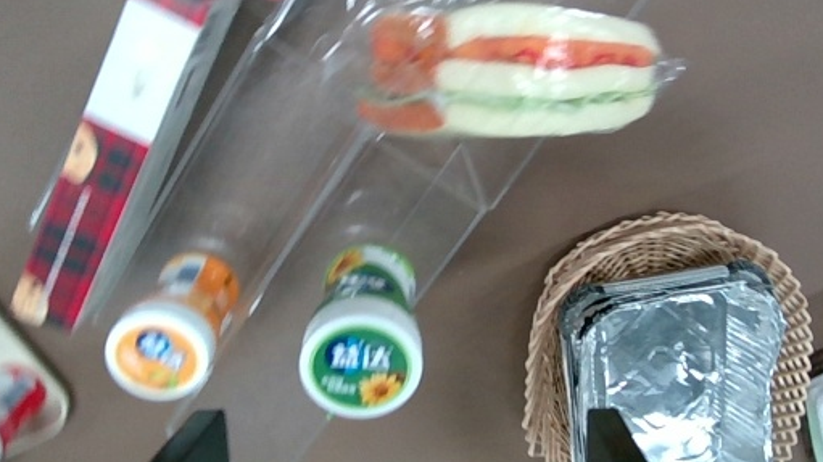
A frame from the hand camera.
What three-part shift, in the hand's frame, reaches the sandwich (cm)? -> right by 2.3 centimetres, up by 9.2 centimetres, forward by 8.0 centimetres
